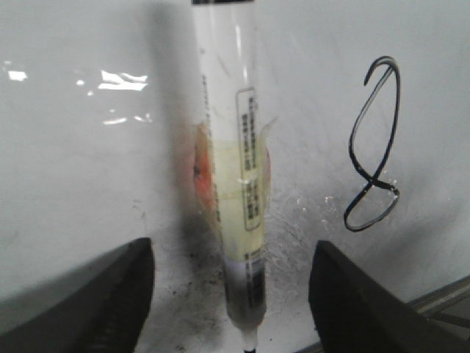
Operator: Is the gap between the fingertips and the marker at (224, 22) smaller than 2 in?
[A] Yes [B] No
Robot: B
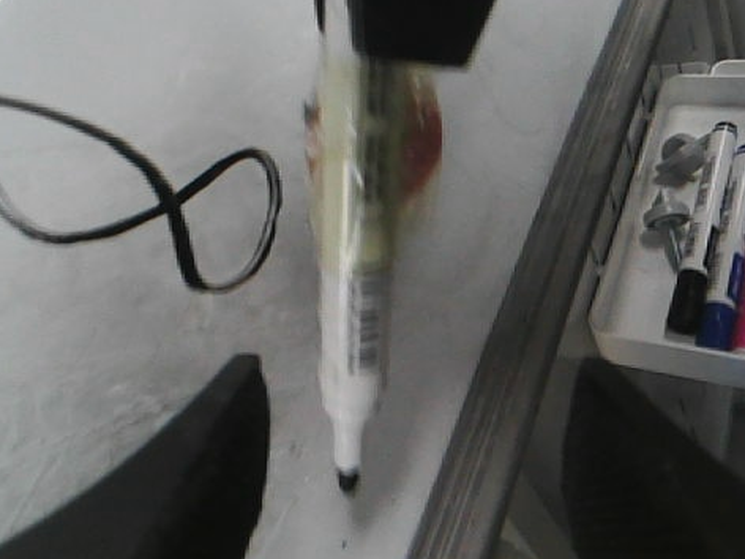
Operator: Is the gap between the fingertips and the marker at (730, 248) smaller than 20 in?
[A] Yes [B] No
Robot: A
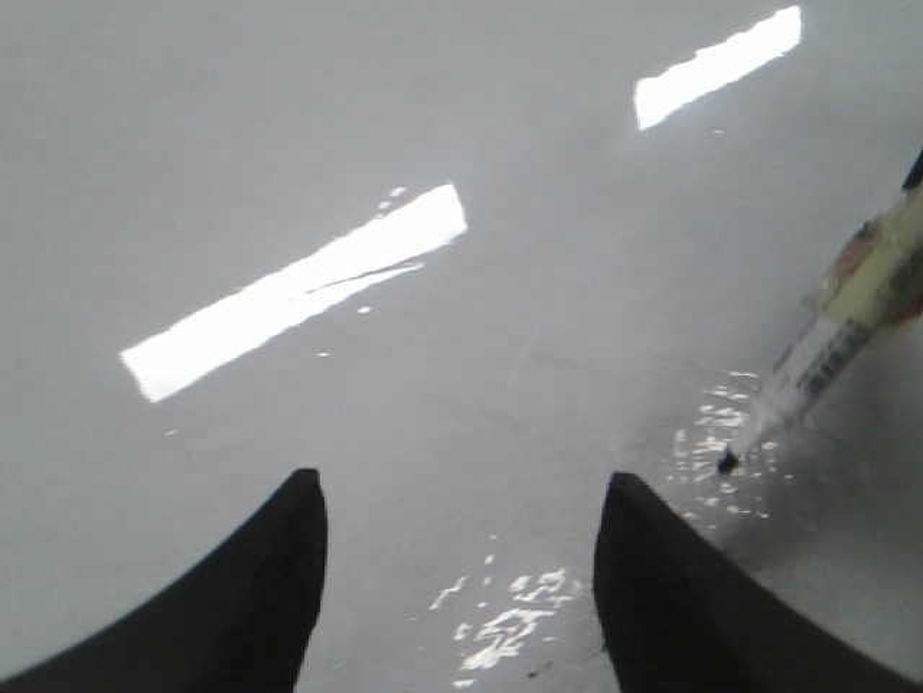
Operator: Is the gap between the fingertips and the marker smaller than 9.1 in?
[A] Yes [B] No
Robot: A
